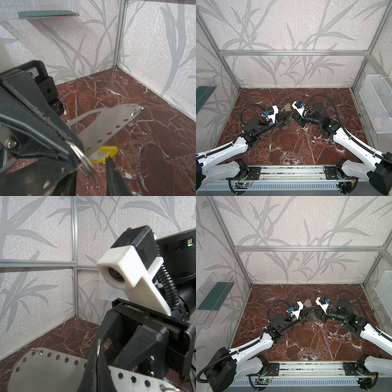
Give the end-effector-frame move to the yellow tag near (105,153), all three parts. Expressed in the hand's own frame, the displacement to the yellow tag near (105,153) is 0.014 metres right, 0.006 metres up and 0.003 metres forward.
